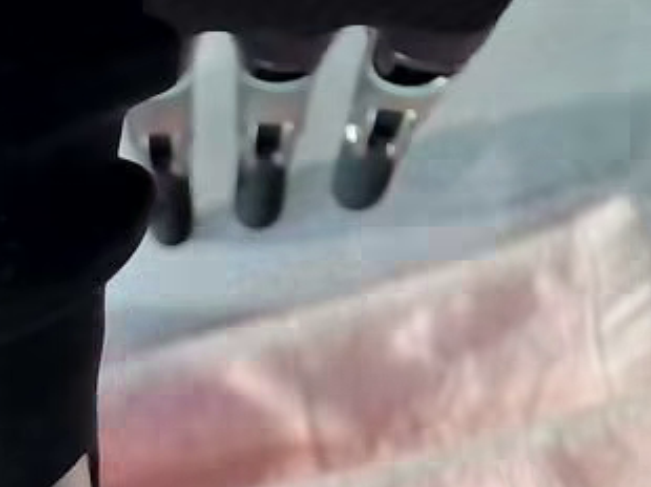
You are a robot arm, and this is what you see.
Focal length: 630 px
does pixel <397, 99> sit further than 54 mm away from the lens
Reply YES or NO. YES
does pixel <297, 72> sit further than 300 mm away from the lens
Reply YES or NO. NO
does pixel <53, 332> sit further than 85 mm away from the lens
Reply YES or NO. NO
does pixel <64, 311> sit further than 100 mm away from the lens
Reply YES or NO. NO
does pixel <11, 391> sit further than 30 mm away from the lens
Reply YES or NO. YES
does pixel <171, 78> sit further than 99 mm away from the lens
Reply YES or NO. NO
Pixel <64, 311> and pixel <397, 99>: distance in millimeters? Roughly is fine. approximately 90 mm
